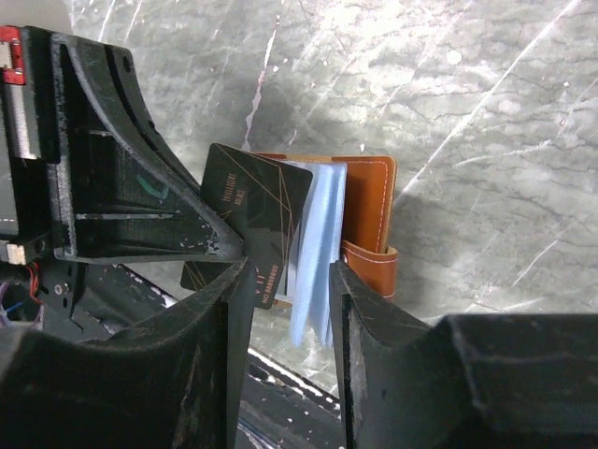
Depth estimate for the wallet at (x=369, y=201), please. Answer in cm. 17.7
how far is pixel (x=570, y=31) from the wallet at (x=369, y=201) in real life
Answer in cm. 12.6
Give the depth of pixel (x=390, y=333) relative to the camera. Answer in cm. 7.3
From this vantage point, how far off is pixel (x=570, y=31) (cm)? 17.5
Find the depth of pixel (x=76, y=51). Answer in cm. 14.5
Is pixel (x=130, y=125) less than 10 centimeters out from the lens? no
